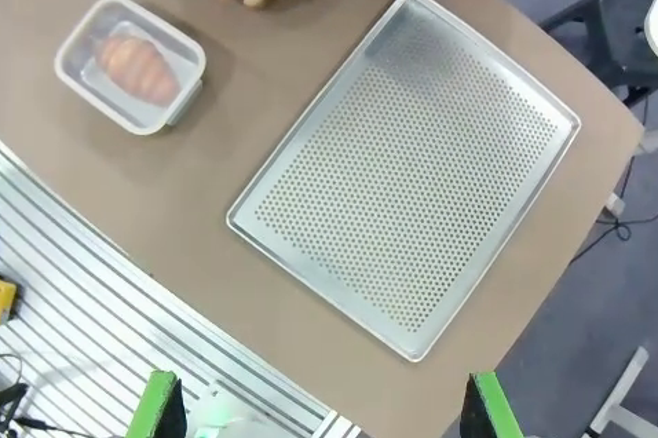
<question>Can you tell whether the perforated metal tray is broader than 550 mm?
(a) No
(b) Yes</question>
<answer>a</answer>
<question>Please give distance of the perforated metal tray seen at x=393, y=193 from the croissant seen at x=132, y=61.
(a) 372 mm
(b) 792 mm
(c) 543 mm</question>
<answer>a</answer>
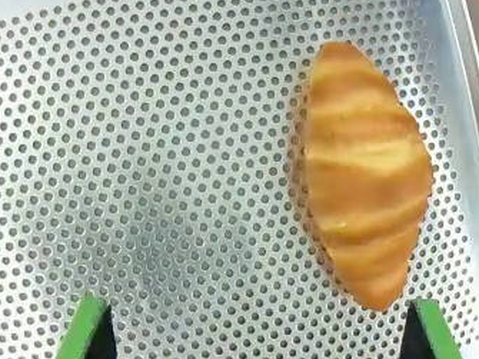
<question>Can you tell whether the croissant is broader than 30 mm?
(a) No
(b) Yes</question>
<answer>b</answer>
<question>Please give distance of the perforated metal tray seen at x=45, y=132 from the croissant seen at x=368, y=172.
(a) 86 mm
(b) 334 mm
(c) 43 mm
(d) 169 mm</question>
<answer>d</answer>
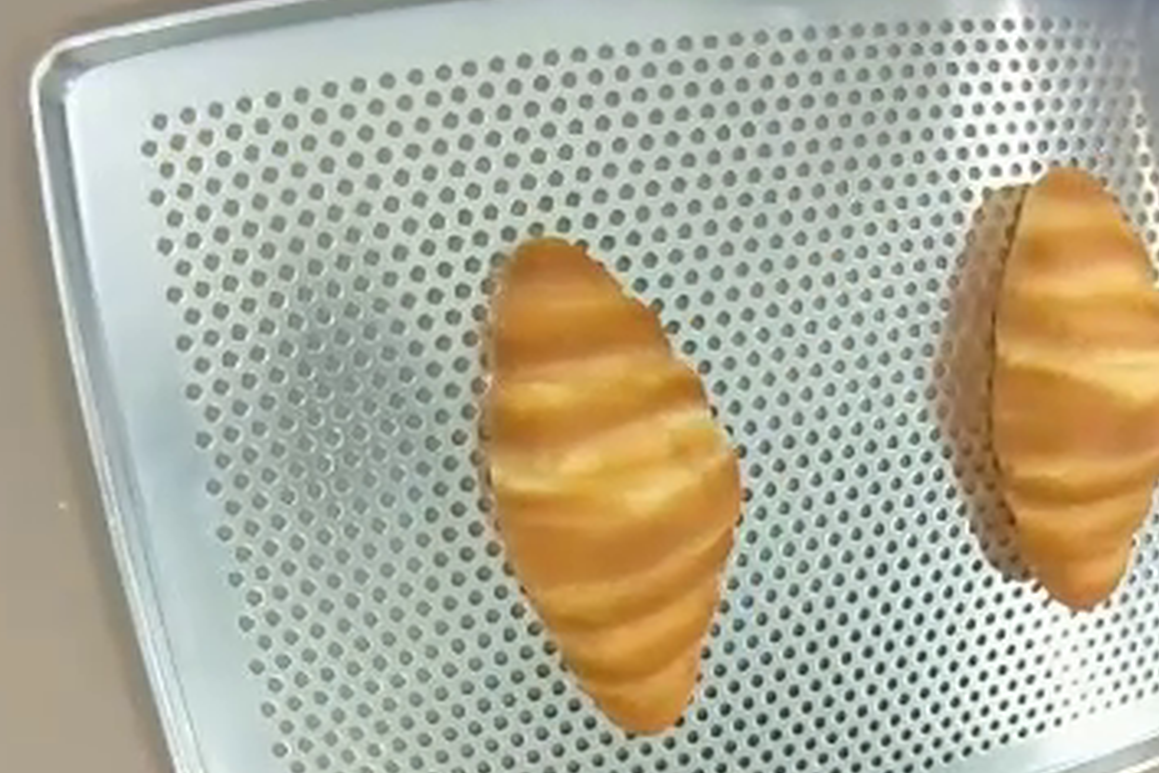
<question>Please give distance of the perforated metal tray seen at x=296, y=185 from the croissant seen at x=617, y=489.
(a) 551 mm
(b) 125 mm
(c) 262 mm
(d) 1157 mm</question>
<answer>b</answer>
